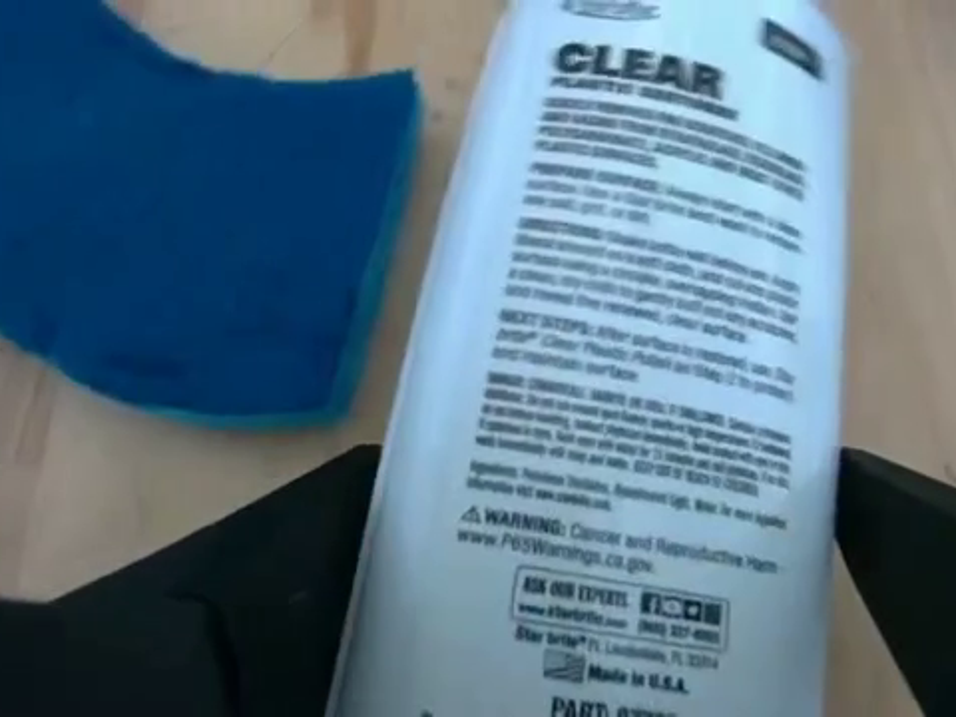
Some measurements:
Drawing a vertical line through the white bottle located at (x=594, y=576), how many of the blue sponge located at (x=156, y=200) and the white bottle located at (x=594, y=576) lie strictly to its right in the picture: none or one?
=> none
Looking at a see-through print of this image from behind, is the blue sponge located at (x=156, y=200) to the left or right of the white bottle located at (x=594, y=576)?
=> right
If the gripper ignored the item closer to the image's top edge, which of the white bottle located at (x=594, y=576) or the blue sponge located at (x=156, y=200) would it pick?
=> the white bottle
